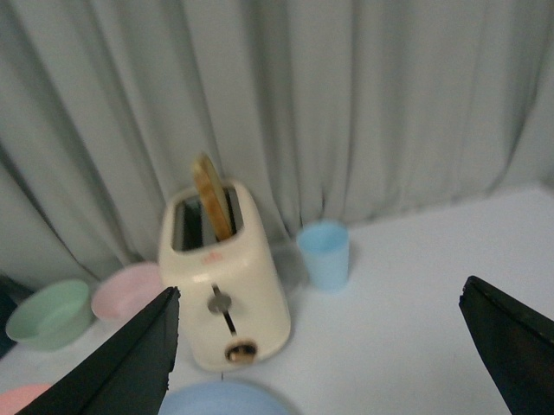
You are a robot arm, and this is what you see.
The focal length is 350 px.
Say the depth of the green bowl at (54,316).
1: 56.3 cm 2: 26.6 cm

1

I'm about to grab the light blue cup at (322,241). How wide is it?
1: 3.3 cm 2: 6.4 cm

2

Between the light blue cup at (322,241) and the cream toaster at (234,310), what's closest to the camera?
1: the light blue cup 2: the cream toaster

2

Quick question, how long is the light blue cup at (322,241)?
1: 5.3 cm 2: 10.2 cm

2

